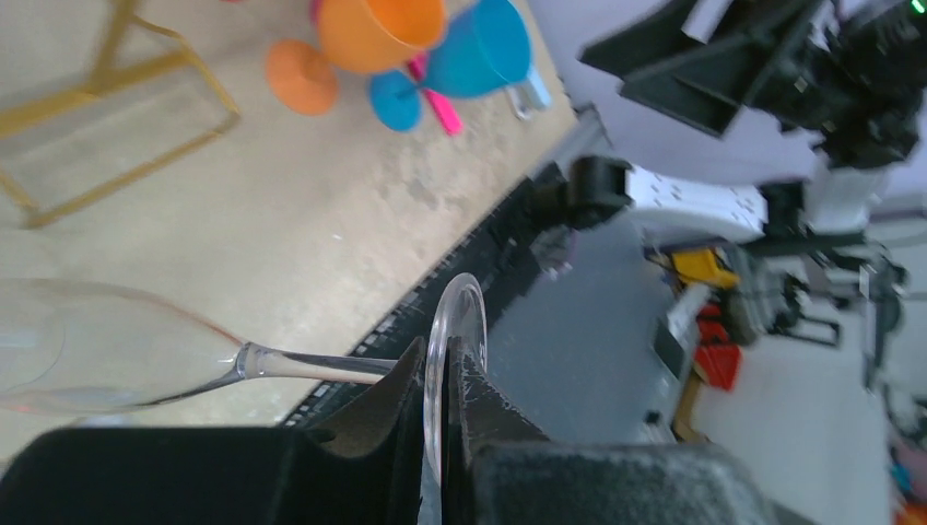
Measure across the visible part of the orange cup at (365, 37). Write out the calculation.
Actual size ~ 9.6 cm
Opposite edges: (319, 37), (442, 37)
Size in pixels = 442 - 319 = 123 px
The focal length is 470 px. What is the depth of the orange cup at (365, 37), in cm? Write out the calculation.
Depth = focal length * actual size / size in pixels = 470 * 9.6 / 123 = 36.7 cm
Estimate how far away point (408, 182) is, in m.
0.54
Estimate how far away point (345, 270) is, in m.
0.47
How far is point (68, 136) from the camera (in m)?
0.33
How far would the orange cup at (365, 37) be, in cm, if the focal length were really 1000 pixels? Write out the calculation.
Depth = focal length * actual size / size in pixels = 1000 * 9.6 / 123 = 78.0 cm
